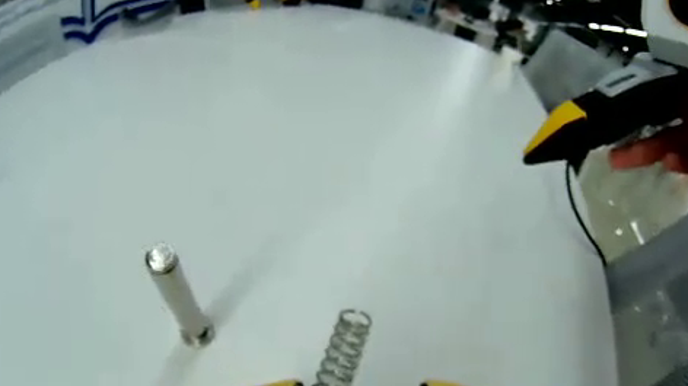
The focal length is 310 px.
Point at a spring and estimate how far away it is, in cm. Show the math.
Position in the image: (340, 363)
Edges: (321, 359), (357, 372)
Span in pixels = sqrt((357 - 321)^2 + (372 - 359)^2) = 38 px
Actual span: about 1.7 cm
Distance = focal length * actual span / span in pixels = 310 * 1.7 / 38 = 13.9 cm
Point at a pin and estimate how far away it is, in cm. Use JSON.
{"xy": [178, 296], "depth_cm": 9.4}
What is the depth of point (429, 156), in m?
0.269
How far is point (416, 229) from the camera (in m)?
0.199
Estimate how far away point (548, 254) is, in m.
0.211
